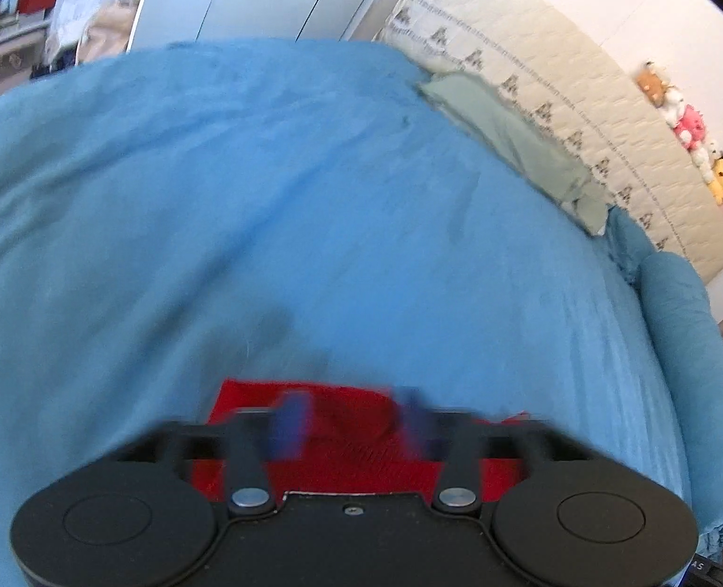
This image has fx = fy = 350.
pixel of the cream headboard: (570, 99)
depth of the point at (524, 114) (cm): 94
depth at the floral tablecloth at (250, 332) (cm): not in this picture
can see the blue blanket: yes
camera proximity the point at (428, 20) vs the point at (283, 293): point at (283, 293)
